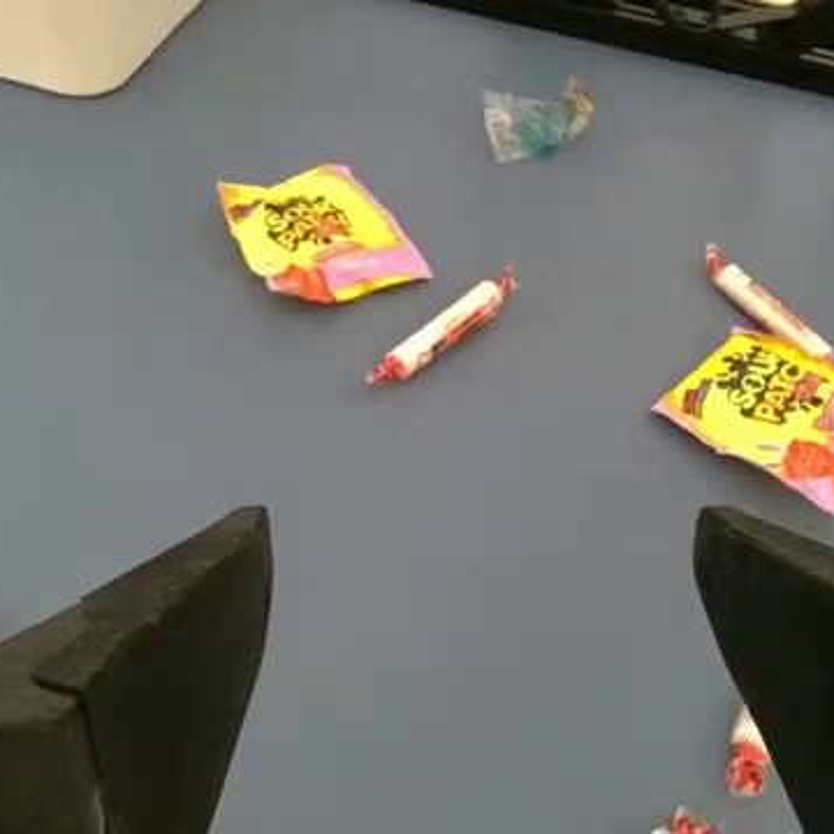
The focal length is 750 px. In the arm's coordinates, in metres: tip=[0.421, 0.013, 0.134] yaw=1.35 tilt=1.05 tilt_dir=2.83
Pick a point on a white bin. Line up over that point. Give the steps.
White bin: at (68, 47)
Spot straight below the gripper: (381, 790)
Gap right in the image ≈ -0.166 m
Gap up in the image ≈ 0.311 m
Image right, in the arm's axes = (cos(yaw), sin(yaw)) = (cos(1.35), sin(1.35)) = (0.219, 0.976)
Image up, in the arm's axes = (-sin(yaw), cos(yaw)) = (-0.976, 0.219)
Move = gap right × image right + gap up × image up = -0.166 × (0.219, 0.976) + 0.311 × (-0.976, 0.219) = (-0.340, -0.094) m
Goal = tip + move = (0.421, 0.013) + (-0.340, -0.094) = (0.081, -0.081) m
Length of the move = √((-0.340)² + (-0.094)²) = 0.353 m
Lined up before the move (within 0.02 m)? 0.353 ≥ 0.02, so no
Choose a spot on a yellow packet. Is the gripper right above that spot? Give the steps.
Yellow packet: at (330, 251)
Spot straight below the gripper: (381, 790)
Gap right in the image ≈ -0.031 m
Gap up in the image ≈ 0.206 m
Image right, in the arm's axes = (cos(yaw), sin(yaw)) = (cos(1.35), sin(1.35)) = (0.219, 0.976)
Image up, in the arm's axes = (-sin(yaw), cos(yaw)) = (-0.976, 0.219)
Move = gap right × image right + gap up × image up = -0.031 × (0.219, 0.976) + 0.206 × (-0.976, 0.219) = (-0.208, 0.015) m
Goal = tip + move = (0.421, 0.013) + (-0.208, 0.015) = (0.213, 0.028) m
Length of the move = √((-0.208)² + 0.015²) = 0.209 m
Lined up (within 0.02 m)? 0.209 ≥ 0.02, so no
